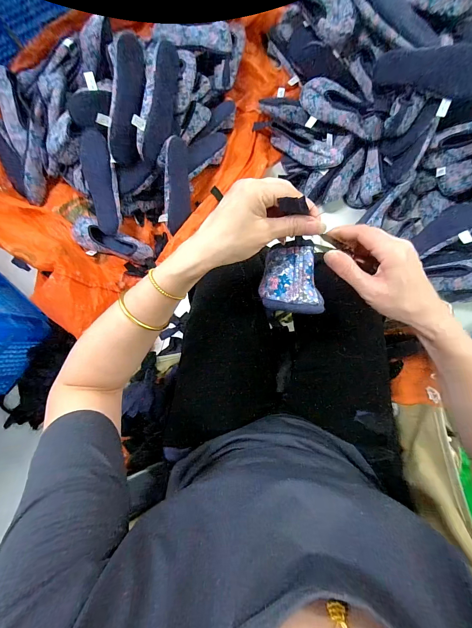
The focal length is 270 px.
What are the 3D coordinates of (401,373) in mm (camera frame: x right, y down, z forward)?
(277, 100, 460)

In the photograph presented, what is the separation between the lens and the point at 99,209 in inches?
32.06

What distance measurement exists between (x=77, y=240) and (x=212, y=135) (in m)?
0.553

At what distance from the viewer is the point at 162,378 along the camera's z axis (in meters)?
0.489

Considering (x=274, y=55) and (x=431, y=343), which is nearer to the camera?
(x=431, y=343)

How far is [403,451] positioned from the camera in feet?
1.533

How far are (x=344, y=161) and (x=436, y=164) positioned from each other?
0.253 metres

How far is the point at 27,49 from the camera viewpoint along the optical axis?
0.860 metres

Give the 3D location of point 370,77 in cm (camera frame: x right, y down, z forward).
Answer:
(36.0, -63.4, 73.3)

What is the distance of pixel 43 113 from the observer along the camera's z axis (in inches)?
30.79

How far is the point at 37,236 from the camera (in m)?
0.807

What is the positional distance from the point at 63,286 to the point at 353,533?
0.731 metres

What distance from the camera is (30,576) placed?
0.157m

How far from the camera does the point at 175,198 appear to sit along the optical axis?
2.598 ft

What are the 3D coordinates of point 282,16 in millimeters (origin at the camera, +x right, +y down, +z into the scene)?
(145, -921, 848)

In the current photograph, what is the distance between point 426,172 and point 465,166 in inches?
3.67

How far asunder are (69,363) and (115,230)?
2.059 ft

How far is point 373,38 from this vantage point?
68.8 centimetres

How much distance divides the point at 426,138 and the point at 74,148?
37.55 inches

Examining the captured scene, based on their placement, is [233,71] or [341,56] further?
[233,71]

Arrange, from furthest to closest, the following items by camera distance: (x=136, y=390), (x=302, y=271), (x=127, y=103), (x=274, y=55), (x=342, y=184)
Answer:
(x=274, y=55) → (x=342, y=184) → (x=127, y=103) → (x=136, y=390) → (x=302, y=271)

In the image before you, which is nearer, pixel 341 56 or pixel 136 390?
pixel 136 390

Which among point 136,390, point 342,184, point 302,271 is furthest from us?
point 342,184
